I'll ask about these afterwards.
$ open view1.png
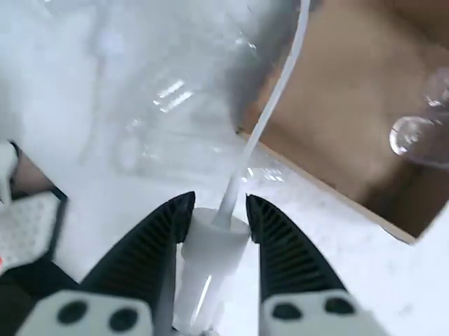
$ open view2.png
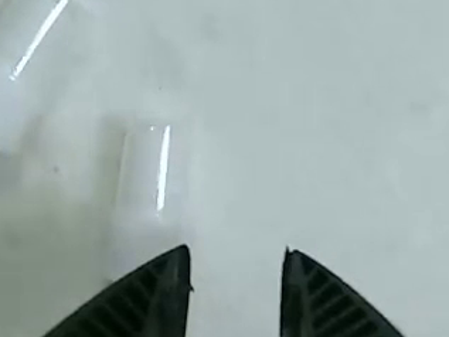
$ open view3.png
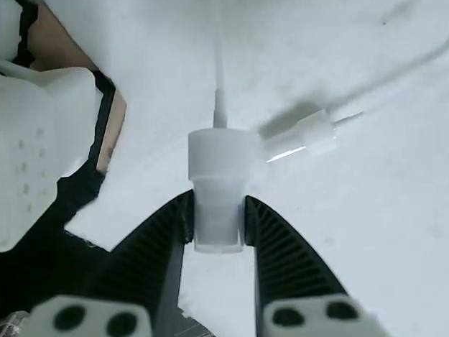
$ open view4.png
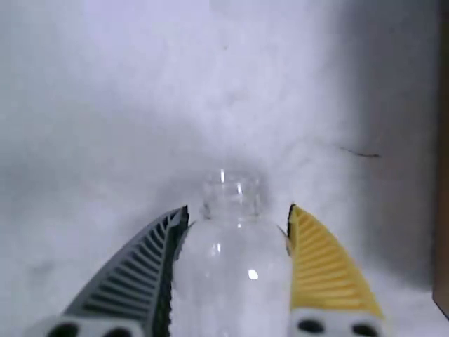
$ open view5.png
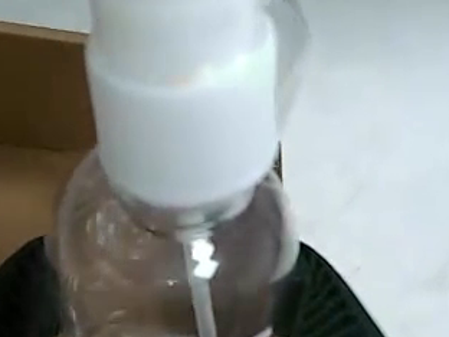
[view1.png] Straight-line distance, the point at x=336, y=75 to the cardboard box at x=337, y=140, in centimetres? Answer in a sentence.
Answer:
Measured point to point, the point at x=336, y=75 and the cardboard box at x=337, y=140 are 5.1 centimetres apart.
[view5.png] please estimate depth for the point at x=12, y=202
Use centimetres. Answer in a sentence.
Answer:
The z-distance from the camera to the point at x=12, y=202 is 19.5 centimetres.
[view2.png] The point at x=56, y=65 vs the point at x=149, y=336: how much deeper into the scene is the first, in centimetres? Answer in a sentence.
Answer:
The point at x=56, y=65 is more remote from the camera than the point at x=149, y=336 by 6.2 centimetres.
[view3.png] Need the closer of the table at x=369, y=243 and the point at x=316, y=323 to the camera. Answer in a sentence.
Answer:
Checking the table at x=369, y=243 against the point at x=316, y=323, the one with less depth is the point at x=316, y=323.
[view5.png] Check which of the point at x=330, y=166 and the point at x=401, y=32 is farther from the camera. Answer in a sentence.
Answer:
Comparing the point at x=401, y=32 and the point at x=330, y=166, the more distant object is the point at x=401, y=32.
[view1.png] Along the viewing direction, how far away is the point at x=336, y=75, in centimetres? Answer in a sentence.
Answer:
The scene depth at the point at x=336, y=75 is 25.4 centimetres.
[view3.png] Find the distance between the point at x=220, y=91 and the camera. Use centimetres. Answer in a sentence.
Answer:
The point at x=220, y=91 sits 18.8 centimetres from the camera.
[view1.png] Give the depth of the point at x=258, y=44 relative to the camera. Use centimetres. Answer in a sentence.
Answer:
The image puts the point at x=258, y=44 at a depth of 25.5 centimetres.
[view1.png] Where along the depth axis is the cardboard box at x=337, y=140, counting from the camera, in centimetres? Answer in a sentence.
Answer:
Relative to the camera, the cardboard box at x=337, y=140 sits at a depth of 25.9 centimetres.
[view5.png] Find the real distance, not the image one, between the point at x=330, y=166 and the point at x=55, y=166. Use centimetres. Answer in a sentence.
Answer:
The point at x=330, y=166 and the point at x=55, y=166 are 9.2 centimetres apart.
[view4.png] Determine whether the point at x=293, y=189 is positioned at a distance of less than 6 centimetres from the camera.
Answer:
no
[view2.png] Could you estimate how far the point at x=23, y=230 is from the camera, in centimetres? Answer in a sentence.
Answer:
The z-distance from the camera to the point at x=23, y=230 is 18.0 centimetres.
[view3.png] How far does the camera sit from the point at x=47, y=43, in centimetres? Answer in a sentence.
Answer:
The point at x=47, y=43 is at a depth of 20.3 centimetres.
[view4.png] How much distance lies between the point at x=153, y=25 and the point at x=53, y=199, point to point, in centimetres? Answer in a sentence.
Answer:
As the crow flies, the point at x=153, y=25 to the point at x=53, y=199 is 8.3 centimetres.
